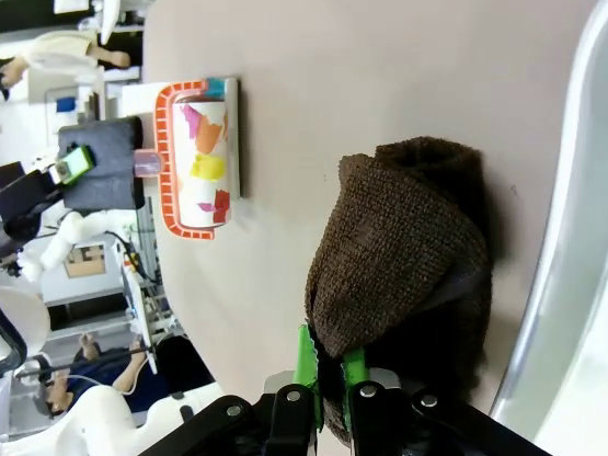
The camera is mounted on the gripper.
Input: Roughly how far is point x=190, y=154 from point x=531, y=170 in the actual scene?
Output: 26.1 centimeters
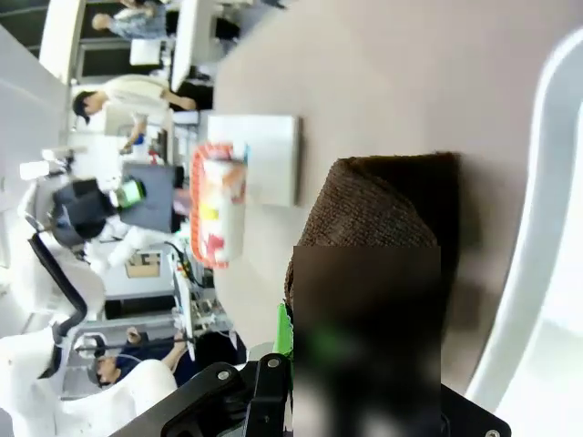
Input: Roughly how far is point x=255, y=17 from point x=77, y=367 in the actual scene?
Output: 463.4 centimeters
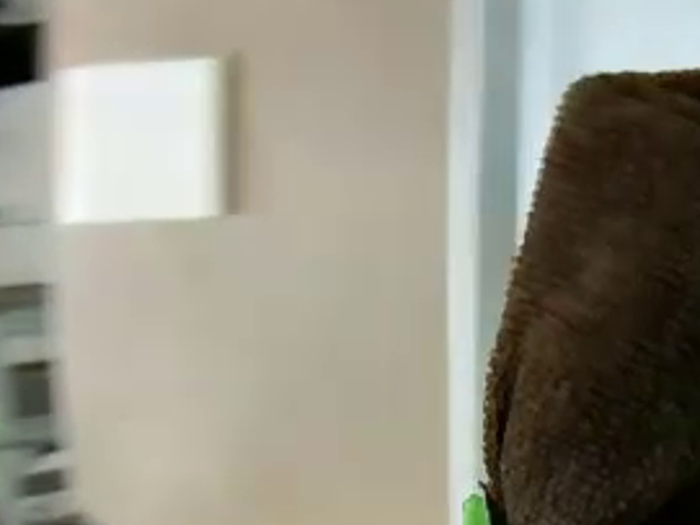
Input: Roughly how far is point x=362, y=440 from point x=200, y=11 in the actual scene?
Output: 34.2 centimeters
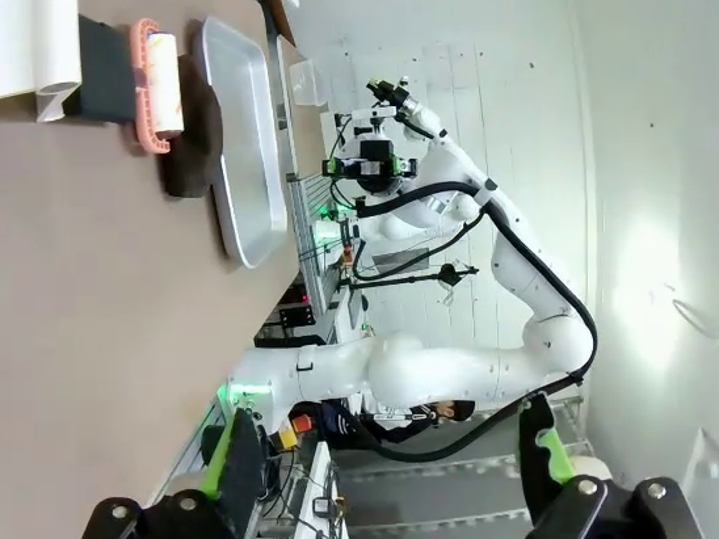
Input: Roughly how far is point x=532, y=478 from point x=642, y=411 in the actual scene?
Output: 326.1 centimeters
